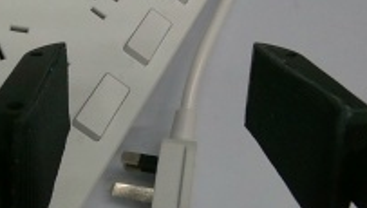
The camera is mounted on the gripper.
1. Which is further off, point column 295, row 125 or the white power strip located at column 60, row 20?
the white power strip located at column 60, row 20
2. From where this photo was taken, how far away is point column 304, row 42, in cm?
27 cm
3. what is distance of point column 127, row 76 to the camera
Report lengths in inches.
7 in
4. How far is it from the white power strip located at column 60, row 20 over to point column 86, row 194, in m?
0.08 m
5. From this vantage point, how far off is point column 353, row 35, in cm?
29 cm
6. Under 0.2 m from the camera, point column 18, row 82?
yep
